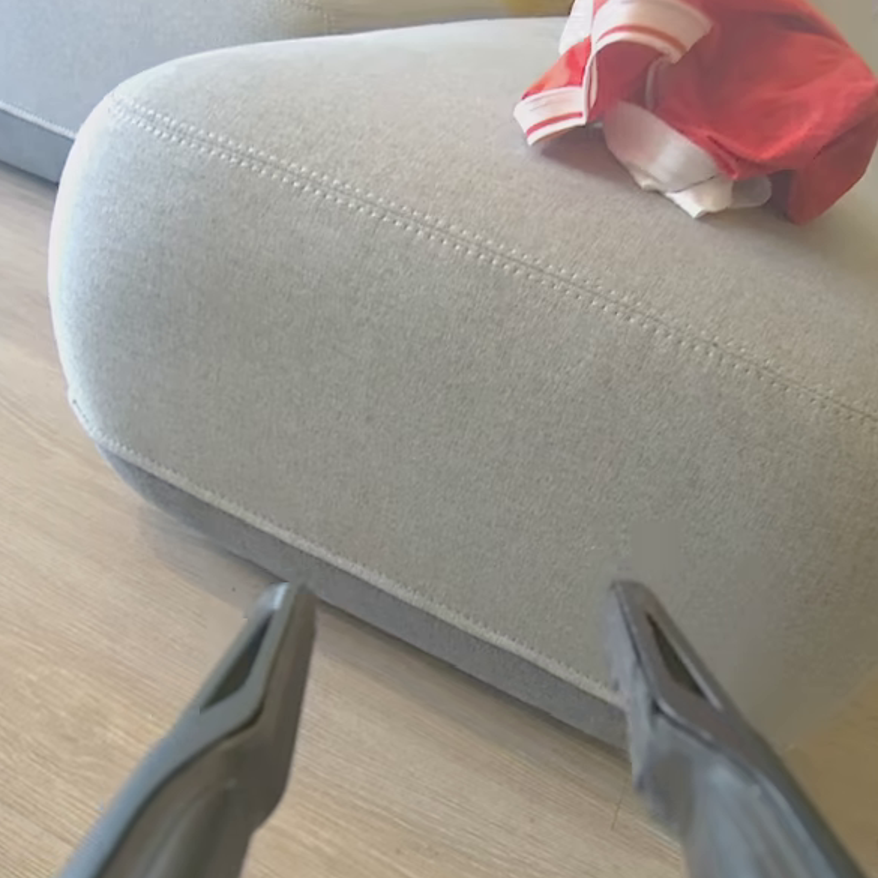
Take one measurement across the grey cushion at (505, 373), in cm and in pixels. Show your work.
Real size: about 32.7 cm
Edge pixels: (396, 633), (601, 147)
Size in the image = sqrt((601 - 396)^2 + (633 - 147)^2) = 527 px
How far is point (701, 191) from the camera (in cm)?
37.8
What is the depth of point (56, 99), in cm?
83.2
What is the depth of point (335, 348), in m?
0.396
